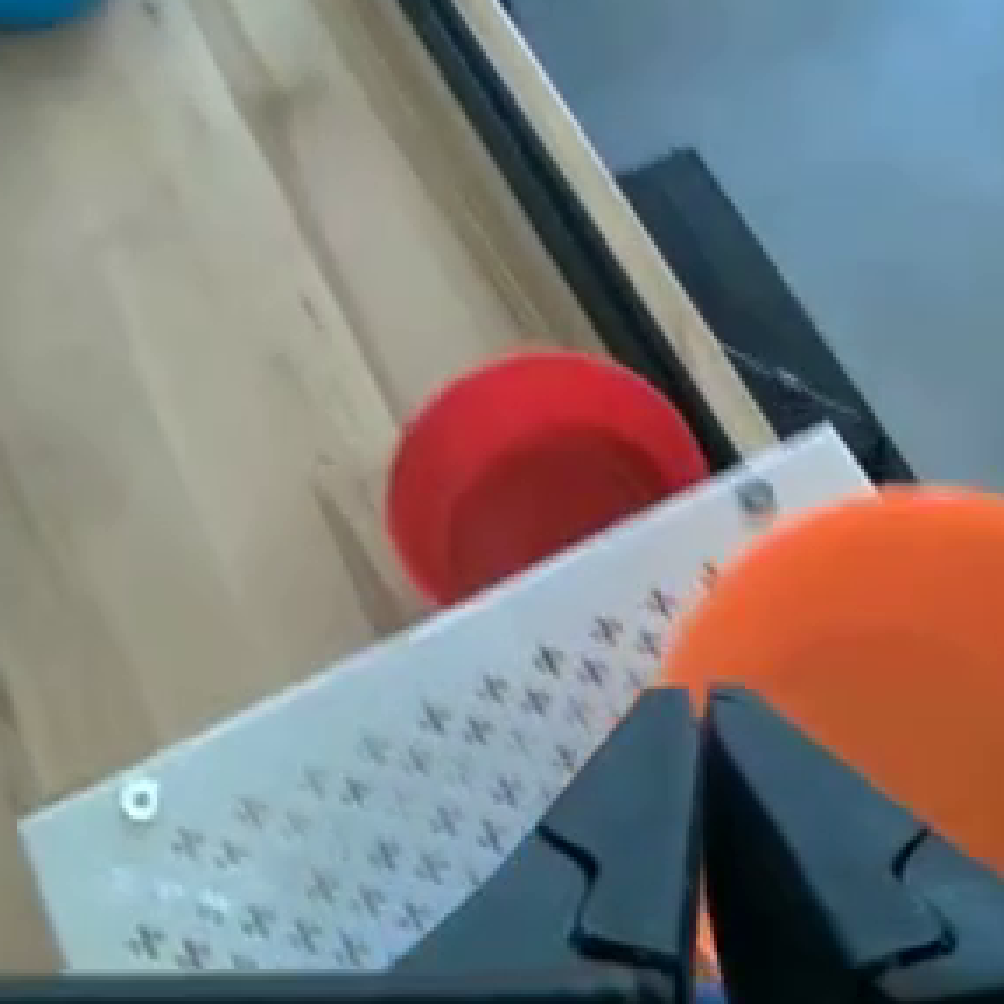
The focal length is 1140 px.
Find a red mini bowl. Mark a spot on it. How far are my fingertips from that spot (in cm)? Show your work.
Where the fingertips would meet: at (706, 736), depth ≈ 10.9 cm
Red mini bowl: at (550, 446), depth ≈ 46.8 cm
Ahead = object depth - fingertip depth = 46.8 - 10.9 = 35.9 cm
Right of the fingertips ≈ -2.9 cm
Down from the fingertips ≈ -5.8 cm
Distance = sqrt(ahead^2 + right^2 + down^2) = sqrt(35.9^2 + (-2.9)^2 + (-5.8)^2) = 36.5 cm
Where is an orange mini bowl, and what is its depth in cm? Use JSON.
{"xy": [939, 624], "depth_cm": 24.6}
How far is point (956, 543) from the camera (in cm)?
23.9
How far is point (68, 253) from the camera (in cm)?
50.8
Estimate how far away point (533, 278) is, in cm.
51.1
